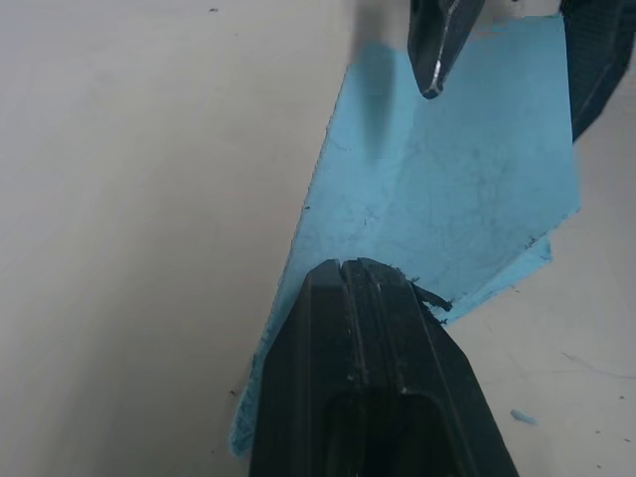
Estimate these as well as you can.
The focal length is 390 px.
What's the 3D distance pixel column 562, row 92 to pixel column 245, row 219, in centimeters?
That's roughly 9.2 centimeters.
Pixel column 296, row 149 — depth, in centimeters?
11.5 centimeters.
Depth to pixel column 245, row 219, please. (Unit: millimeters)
It's 104 millimeters away.
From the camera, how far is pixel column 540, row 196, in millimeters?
Close to 104 millimeters.
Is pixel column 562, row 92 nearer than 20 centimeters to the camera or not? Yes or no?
yes
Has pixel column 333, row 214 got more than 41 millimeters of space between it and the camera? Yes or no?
yes
